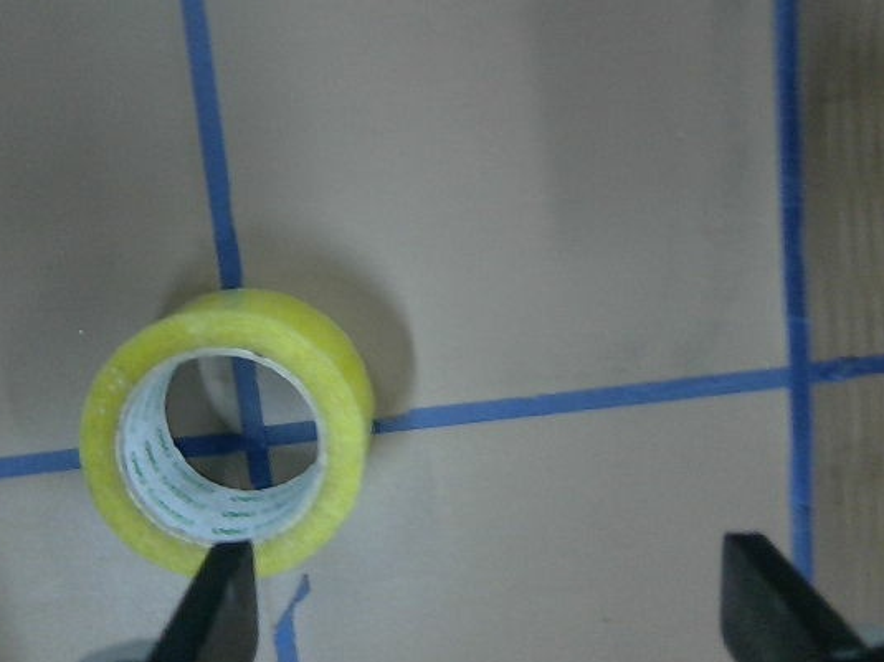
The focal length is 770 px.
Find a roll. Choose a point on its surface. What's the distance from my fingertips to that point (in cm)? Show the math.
Where the fingertips would meet: pixel (483, 555), depth ≈ 16.0 cm
Roll: pixel (167, 512), depth ≈ 30.8 cm
Forward = object depth − fingertip depth = 30.8 − 16.0 = 14.8 cm
Right of the fingertips ≈ -11.6 cm
Down from the fingertips ≈ 3.6 cm
Straight-line distance = √(forward² + right² + down²) = √(14.8² + (-11.6)² + 3.6²) = 19.1 cm
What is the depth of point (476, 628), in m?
0.358
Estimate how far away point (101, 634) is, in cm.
36.2
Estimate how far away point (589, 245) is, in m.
0.328
